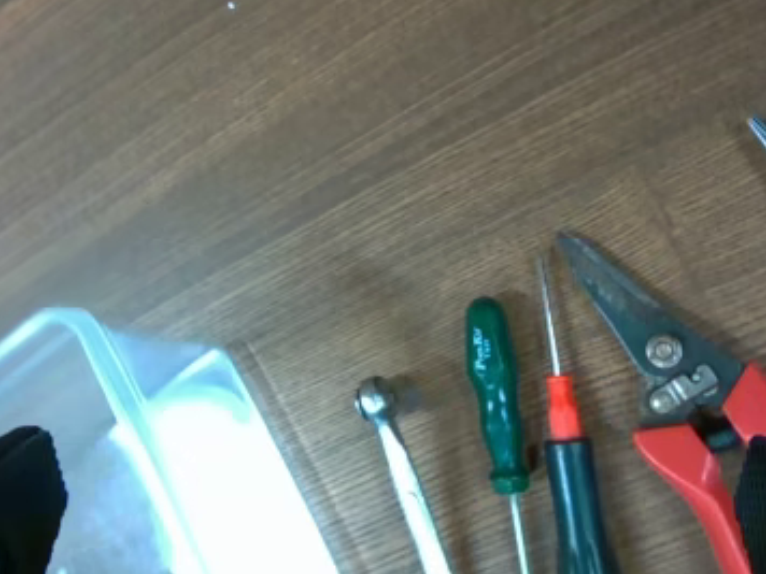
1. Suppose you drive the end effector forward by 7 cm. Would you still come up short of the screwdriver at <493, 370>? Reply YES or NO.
YES.
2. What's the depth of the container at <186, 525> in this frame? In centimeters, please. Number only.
32.1
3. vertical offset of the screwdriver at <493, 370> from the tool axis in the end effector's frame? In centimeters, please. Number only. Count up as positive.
-9.6
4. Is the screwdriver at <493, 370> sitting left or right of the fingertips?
right
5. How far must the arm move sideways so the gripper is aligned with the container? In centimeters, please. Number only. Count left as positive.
9.9
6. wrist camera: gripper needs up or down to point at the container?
down
